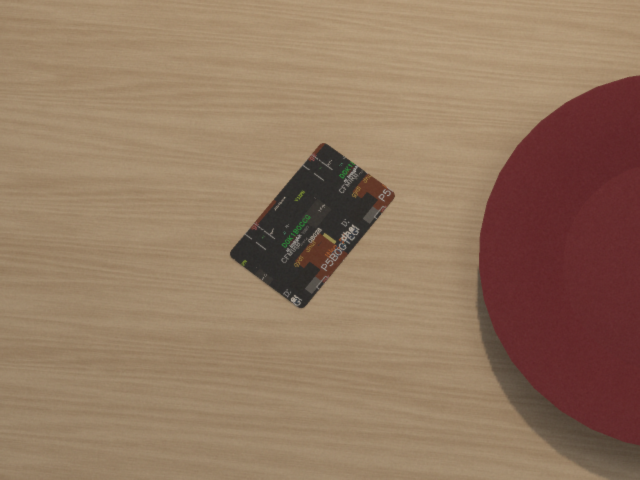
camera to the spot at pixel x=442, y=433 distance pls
120 centimeters
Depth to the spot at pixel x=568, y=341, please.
120 centimeters
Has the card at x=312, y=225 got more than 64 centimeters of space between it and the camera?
yes
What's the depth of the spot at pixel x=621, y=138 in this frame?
124 centimeters
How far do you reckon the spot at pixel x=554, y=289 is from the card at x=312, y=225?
14 centimeters
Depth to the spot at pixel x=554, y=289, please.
121 centimeters
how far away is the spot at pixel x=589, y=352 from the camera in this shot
120 centimeters
